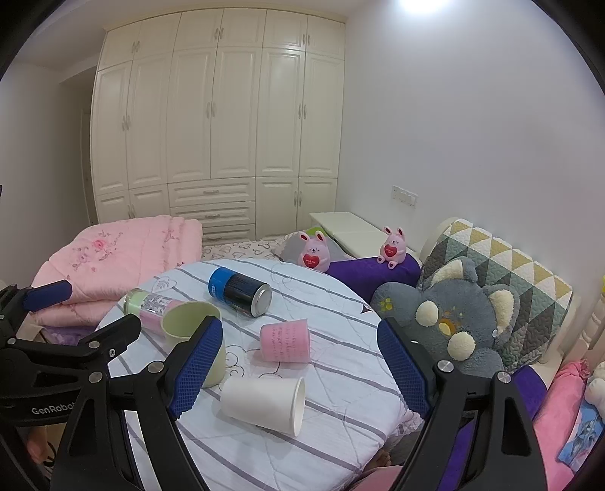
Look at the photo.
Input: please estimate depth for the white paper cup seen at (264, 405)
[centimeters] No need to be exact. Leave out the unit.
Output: 20
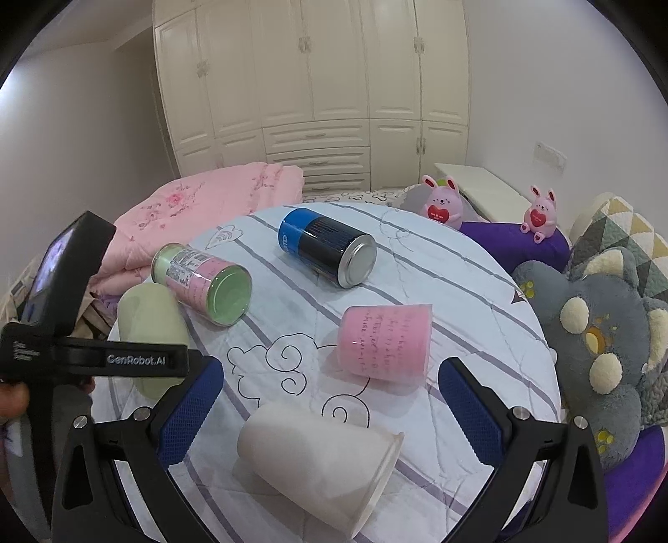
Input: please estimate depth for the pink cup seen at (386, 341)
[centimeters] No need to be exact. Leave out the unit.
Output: 17
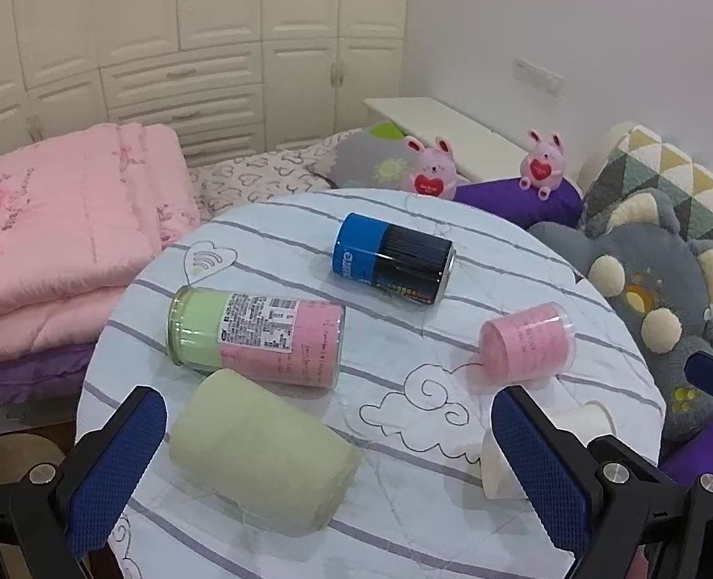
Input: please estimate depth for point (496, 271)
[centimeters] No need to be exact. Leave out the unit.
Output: 44
